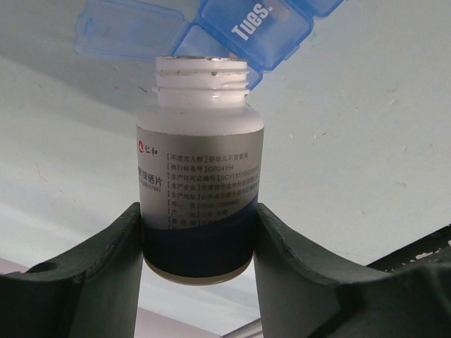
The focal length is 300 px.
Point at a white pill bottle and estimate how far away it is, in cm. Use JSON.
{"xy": [200, 130], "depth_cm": 10.0}
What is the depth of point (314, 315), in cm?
6.7
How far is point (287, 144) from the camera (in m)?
0.18
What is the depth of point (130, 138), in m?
0.22
